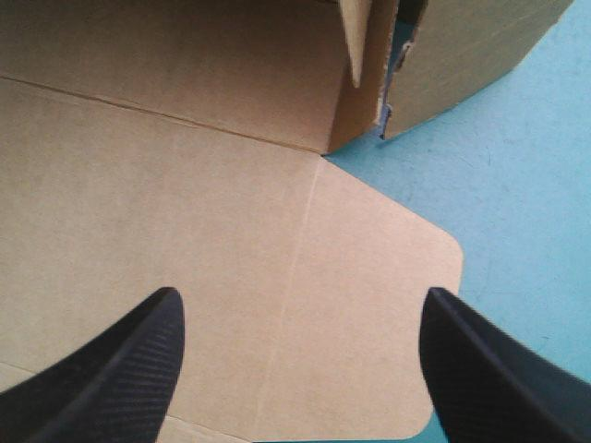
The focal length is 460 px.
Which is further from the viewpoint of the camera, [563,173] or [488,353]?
[563,173]

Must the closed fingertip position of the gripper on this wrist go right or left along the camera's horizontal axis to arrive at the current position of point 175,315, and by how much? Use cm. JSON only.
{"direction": "left", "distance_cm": 3.1}

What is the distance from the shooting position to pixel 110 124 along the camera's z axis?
0.296 meters

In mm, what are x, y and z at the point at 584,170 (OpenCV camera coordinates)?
(172, -18, 273)

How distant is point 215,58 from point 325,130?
8.5 centimetres

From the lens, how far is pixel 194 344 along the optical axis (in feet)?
0.920

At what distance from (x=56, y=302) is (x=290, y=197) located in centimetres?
16.1

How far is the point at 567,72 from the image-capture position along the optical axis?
27.8 cm

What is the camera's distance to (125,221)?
0.290 m

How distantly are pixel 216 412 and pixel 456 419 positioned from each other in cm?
21.2

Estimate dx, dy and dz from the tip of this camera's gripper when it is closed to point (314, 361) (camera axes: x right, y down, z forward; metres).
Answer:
(0.010, 0.065, 0.153)

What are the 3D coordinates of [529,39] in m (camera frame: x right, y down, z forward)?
(0.121, -0.083, 0.237)

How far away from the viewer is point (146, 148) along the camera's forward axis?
0.293 meters

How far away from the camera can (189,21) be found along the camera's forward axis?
298 millimetres

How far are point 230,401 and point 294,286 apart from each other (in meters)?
0.079

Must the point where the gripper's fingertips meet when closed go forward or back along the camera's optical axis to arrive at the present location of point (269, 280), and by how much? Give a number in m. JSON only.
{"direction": "forward", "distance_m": 0.159}

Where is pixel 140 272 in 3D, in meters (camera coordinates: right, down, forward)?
(-0.096, 0.045, 0.286)

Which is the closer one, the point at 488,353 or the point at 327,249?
the point at 488,353

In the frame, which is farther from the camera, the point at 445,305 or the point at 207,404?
the point at 207,404

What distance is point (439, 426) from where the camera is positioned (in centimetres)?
26.7

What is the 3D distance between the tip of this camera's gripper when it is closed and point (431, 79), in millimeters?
142

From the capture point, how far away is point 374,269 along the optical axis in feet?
0.909

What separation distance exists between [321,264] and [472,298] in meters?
0.091

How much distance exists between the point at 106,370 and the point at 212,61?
0.810 ft

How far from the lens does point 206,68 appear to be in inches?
11.62
